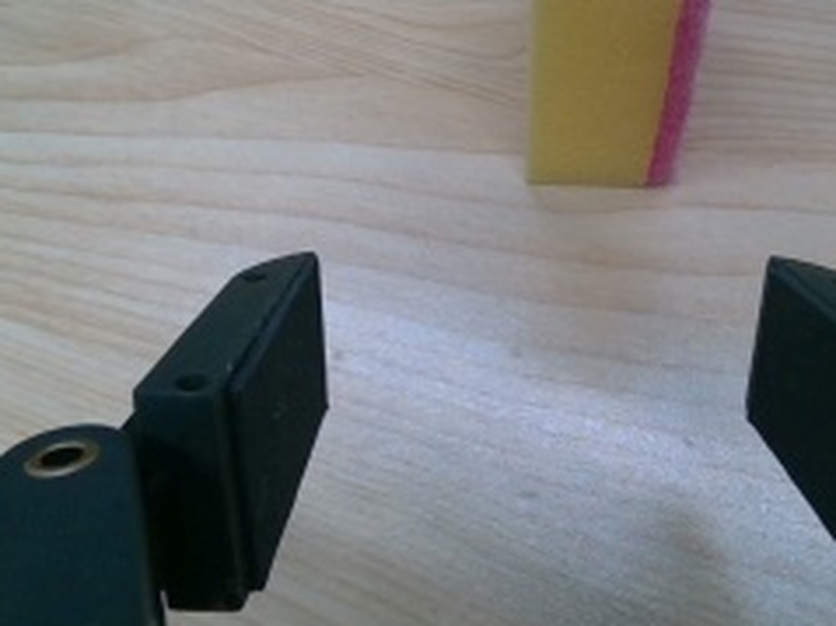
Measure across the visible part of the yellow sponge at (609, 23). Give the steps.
Physical size ≈ 2.9 cm
Edges: (534, 20), (705, 27)
Size in pixels = sqrt((705 - 534)^2 + (27 - 20)^2) = 171 px
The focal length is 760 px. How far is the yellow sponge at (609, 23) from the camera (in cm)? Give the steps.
Depth = focal length * physical size / size in pixels = 760 * 2.9 / 171 = 12.9 cm
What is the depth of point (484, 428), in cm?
13.4
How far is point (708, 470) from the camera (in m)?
0.128
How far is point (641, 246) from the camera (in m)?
0.154
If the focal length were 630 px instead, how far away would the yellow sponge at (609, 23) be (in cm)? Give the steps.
Depth = focal length * physical size / size in pixels = 630 * 2.9 / 171 = 10.7 cm
